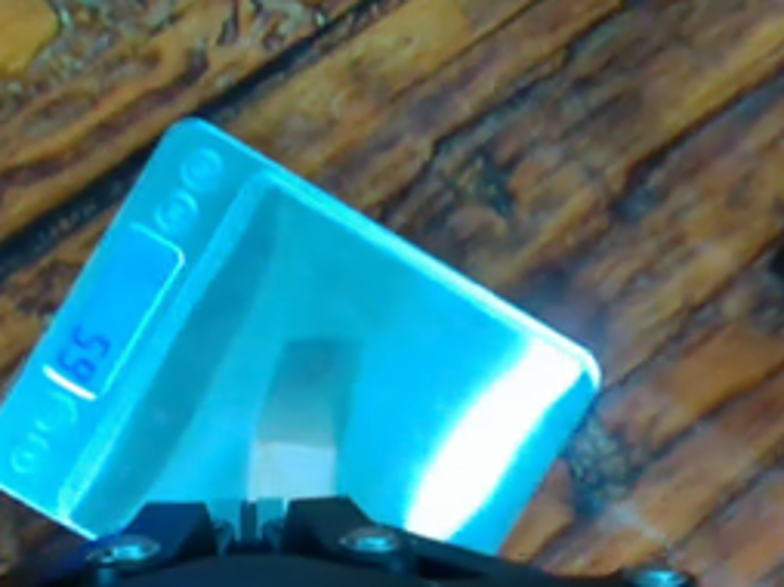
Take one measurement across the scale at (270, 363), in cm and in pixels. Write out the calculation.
Real size ≈ 12.3 cm
Edges: (74, 288), (498, 542)
Apparent size = sqrt((498 - 74)^2 + (542 - 288)^2) = 494 px
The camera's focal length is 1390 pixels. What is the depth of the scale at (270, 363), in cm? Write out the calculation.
Depth = focal length * real size / apparent size = 1390 * 12.3 / 494 = 34.6 cm
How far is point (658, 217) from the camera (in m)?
0.353
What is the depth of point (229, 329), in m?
0.344
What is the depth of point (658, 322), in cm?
35.5
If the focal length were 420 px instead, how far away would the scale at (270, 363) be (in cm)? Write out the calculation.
Depth = focal length * real size / apparent size = 420 * 12.3 / 494 = 10.5 cm
